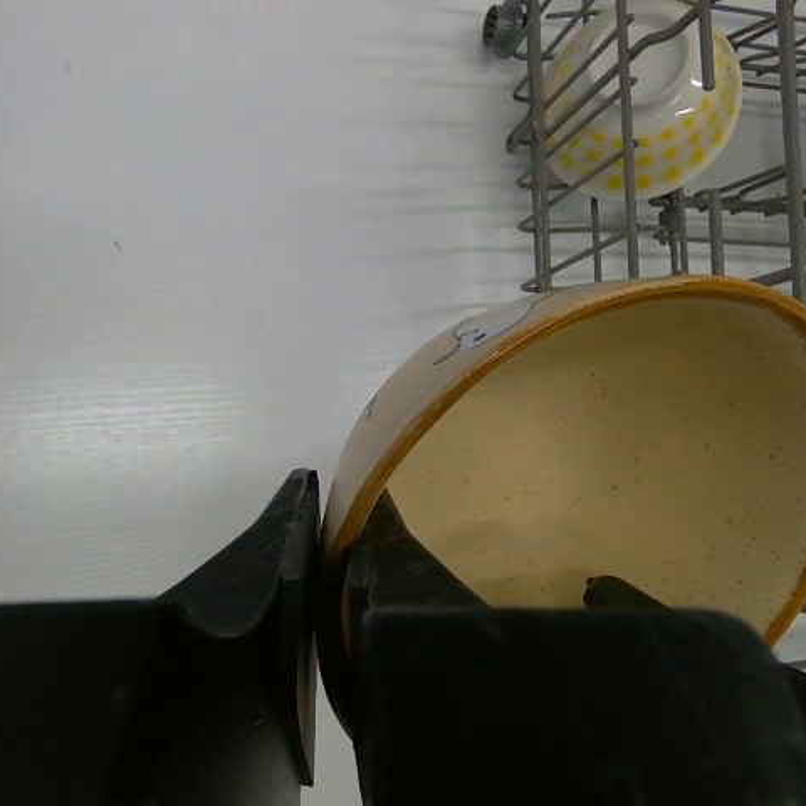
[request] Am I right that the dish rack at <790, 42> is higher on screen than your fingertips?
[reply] yes
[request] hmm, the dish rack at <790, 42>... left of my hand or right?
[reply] right
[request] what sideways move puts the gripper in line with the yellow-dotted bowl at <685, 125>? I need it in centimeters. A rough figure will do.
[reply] right by 19 cm
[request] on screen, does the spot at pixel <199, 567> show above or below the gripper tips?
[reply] below
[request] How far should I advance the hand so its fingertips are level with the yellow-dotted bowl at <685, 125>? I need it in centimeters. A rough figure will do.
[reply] 28 cm
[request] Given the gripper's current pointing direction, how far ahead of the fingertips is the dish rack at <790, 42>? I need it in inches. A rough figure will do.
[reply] 6 in
